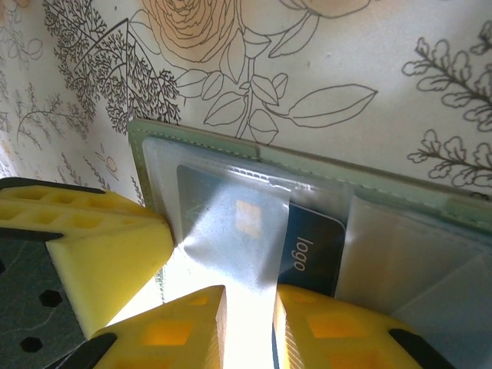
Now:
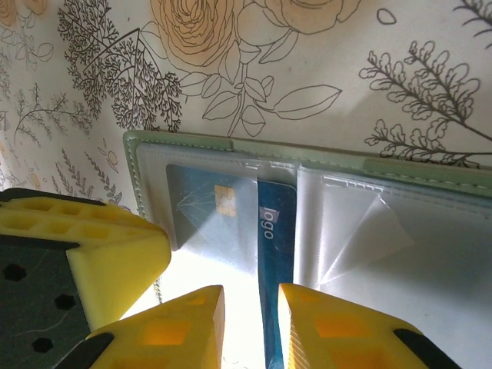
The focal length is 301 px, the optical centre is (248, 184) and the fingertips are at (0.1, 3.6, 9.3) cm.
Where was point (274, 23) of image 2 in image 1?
[286, 5]
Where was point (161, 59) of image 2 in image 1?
[153, 54]
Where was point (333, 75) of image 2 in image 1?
[366, 72]
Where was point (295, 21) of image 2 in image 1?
[315, 2]
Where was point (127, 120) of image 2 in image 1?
[123, 124]
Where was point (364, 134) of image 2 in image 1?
[406, 148]
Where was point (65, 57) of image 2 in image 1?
[55, 54]
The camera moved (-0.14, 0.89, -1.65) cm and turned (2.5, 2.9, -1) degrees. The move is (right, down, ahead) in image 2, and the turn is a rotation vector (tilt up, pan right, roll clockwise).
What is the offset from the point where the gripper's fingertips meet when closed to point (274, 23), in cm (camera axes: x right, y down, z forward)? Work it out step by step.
In image 1: (286, 5)
Lens distortion: small
With the camera's turn undone = (286, 5) rotated by (-2.5, -2.9, 1) degrees = (273, 24)
Shift in x = 273 - 274 = -1 px, too small to triangulate
Estimated depth ≈ 8.1 cm
Right of the camera = (x - centre x) × depth / focal length = (274 - 248) × 8.1 / 301 = 0.7 cm
Down from the camera = (y - centre y) × depth / focal length = (23 - 184) × 8.1 / 301 = -4.3 cm
From the fingertips = (right, down, depth) - fingertips = (0.7, -4.3, 8.1) - (0.1, 3.6, 9.3) = (0.6, -7.9, -1.2) cm
Between the fingers? no
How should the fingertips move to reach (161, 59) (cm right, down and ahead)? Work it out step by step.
In image 1: (153, 54)
Lens distortion: small
With the camera's turn undone = (153, 54) rotated by (-2.5, -2.9, 1) degrees = (140, 65)
Shift in x = 140 - 161 = -21 px
Pixels from centre = 140 - 248 = -108 px
Depth = (focal length × move right - pixels from centre × move ahead) / shift = (301 × (-0.14) - (-108) × (-1.65)) / (-21) = (-42.14 - 178.2) / (-21) = -220.34 / (-21) = 10.5 cm
Right of the camera = (x - centre x) × depth / focal length = (161 - 248) × 10.5 / 301 = -3.0 cm
Down from the camera = (y - centre y) × depth / focal length = (59 - 184) × 10.5 / 301 = -4.4 cm
From the fingertips = (right, down, depth) - fingertips = (-3.0, -4.4, 10.5) - (0.1, 3.6, 9.3) = (-3.1, -8.0, 1.2) cm
Between the fingers? no
